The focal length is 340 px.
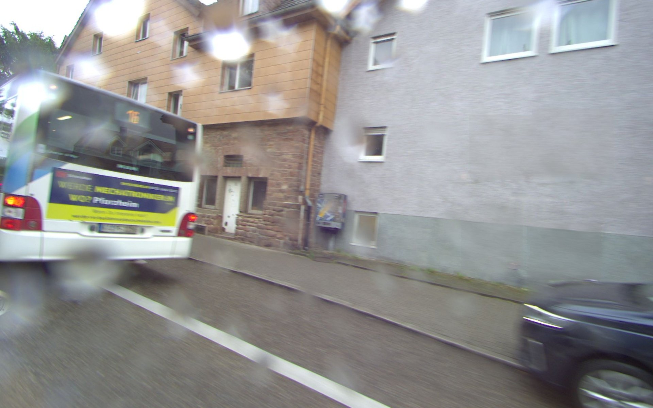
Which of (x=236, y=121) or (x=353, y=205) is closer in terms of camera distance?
(x=353, y=205)

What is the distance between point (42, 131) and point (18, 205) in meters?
0.91

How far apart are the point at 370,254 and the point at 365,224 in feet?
3.01

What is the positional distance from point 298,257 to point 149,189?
4931 mm

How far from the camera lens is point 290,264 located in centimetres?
844

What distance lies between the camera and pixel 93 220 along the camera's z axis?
15.2 feet

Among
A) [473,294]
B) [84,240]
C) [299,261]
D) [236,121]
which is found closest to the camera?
[84,240]

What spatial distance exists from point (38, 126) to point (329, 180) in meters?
7.84

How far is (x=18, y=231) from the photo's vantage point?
401 centimetres

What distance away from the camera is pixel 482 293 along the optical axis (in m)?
7.14

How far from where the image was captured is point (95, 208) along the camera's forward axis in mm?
4642

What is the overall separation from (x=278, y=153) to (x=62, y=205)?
6.65 m

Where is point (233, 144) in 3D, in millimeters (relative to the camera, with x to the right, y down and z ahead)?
(-3264, -2285, 11576)

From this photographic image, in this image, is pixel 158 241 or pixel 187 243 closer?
pixel 158 241

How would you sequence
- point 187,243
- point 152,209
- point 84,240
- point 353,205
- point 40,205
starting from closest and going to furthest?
point 40,205 < point 84,240 < point 152,209 < point 187,243 < point 353,205

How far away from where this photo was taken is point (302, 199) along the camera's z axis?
1029 cm

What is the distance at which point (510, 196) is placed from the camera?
830 centimetres

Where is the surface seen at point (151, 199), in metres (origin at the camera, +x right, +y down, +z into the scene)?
(-2.74, -0.21, 5.21)

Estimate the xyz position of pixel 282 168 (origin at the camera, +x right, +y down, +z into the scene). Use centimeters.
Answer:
(-140, -131, 1035)

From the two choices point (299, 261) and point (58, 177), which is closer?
point (58, 177)

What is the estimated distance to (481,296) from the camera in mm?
7070

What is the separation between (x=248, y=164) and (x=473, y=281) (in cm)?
754

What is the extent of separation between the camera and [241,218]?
36.2 feet
